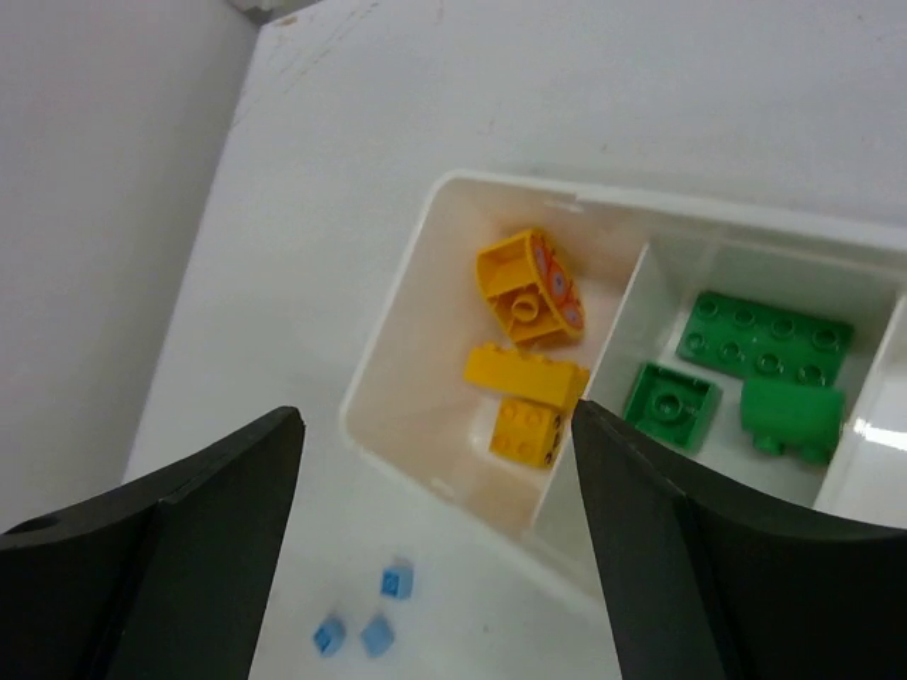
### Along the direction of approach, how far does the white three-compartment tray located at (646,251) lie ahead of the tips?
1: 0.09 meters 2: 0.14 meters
1: 0.09 meters

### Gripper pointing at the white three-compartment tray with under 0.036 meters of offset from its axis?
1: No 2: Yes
1: No

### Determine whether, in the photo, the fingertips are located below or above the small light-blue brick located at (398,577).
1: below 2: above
2: above

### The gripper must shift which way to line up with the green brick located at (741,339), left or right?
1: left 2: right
2: right

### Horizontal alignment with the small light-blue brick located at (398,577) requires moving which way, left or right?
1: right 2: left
2: left

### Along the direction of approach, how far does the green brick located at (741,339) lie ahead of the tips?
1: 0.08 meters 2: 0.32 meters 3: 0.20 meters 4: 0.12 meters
1: 0.08 meters

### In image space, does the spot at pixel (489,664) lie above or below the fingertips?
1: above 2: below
2: below

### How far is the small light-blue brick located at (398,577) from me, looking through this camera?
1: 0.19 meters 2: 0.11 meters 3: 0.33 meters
3: 0.33 meters

